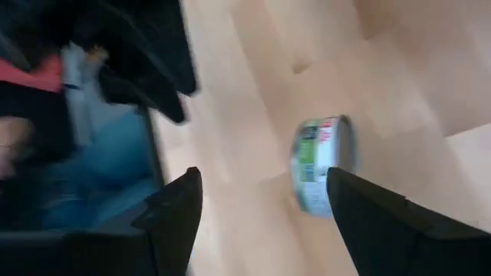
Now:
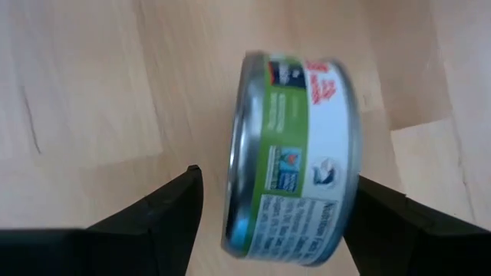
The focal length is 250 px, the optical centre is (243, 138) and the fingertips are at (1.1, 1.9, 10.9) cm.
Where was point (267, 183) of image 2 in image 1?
[303, 177]
